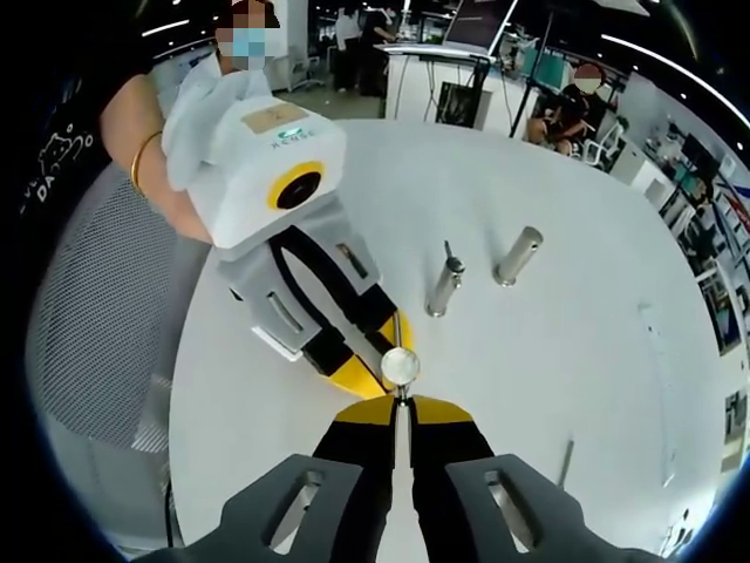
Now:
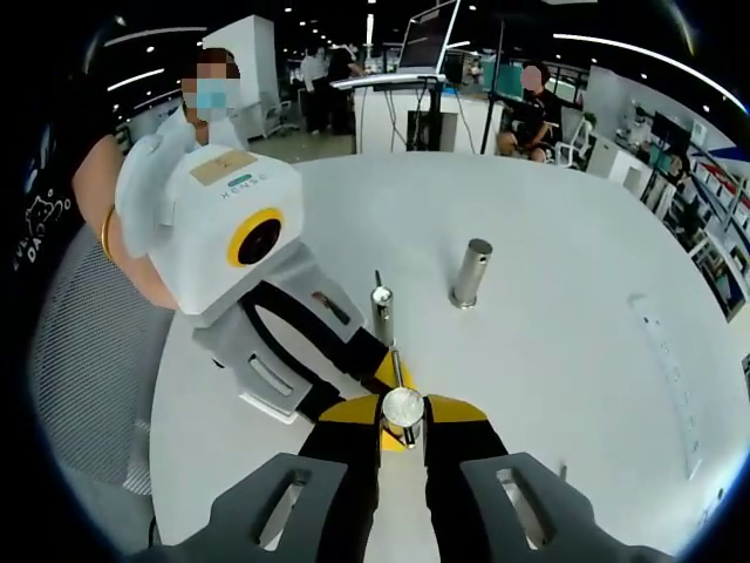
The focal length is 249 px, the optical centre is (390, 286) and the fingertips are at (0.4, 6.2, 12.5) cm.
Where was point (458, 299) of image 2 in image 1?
[501, 277]
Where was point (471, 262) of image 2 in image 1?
[521, 246]
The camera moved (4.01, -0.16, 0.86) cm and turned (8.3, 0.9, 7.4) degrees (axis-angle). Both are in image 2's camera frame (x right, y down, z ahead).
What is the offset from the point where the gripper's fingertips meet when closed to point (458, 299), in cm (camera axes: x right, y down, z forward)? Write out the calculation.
Match in image 1: (501, 277)
Lens distortion: too large to triangulate
Depth by eye ~ 21.5 cm
Right of the camera ~ 6.1 cm
Down from the camera ~ 1.2 cm
Offset = (right, down, depth) - fingertips = (6.1, 1.2, 21.5) - (0.4, 6.2, 12.5) = (5.7, -5.0, 9.0) cm
Between the fingers? no
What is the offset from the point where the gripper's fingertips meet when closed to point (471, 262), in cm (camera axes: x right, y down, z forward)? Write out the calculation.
Match in image 1: (521, 246)
Lens distortion: too large to triangulate
Depth by eye ~ 18.1 cm
Right of the camera ~ 6.1 cm
Down from the camera ~ -1.8 cm
Offset = (right, down, depth) - fingertips = (6.1, -1.8, 18.1) - (0.4, 6.2, 12.5) = (5.7, -8.0, 5.6) cm
Between the fingers? no
